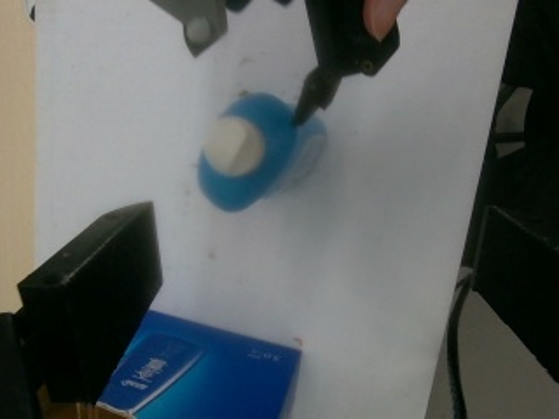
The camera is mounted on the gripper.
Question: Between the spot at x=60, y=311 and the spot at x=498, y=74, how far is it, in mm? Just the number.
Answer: 389

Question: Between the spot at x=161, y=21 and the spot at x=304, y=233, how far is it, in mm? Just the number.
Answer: 274

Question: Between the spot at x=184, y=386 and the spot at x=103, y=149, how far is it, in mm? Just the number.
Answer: 281

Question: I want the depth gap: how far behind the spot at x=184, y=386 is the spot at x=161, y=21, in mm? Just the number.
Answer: 69

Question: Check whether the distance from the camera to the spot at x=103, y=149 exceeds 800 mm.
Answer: No

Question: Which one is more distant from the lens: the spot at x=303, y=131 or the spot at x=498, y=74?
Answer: spot at x=498, y=74

